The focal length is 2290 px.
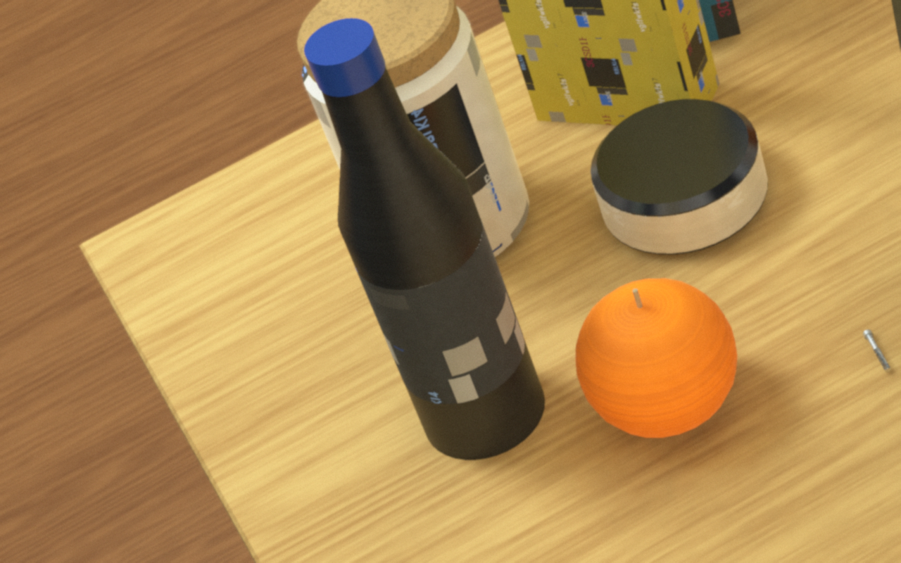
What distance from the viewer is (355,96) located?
0.945 metres

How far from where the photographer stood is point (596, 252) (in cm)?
115.4

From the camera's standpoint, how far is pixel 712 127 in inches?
45.02

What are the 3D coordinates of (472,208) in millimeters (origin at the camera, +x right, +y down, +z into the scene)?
(10, -32, 1001)

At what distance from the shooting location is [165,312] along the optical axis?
1213 millimetres

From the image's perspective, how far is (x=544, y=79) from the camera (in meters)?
1.215

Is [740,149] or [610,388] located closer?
[610,388]

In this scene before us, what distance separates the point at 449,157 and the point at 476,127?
21 mm

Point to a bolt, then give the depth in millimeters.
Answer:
[876, 350], 1051 millimeters

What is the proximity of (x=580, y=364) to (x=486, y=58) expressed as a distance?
12.19 inches

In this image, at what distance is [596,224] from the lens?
116.9 cm

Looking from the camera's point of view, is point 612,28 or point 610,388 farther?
point 612,28

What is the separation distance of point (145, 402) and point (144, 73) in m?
0.507

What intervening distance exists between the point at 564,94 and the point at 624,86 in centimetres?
3.8

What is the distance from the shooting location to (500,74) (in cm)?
127.9

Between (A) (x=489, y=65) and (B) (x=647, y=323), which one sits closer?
(B) (x=647, y=323)

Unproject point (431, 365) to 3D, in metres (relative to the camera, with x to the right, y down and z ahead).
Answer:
(-0.009, 0.038, 1.033)

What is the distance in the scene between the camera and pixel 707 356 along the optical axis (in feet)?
3.323
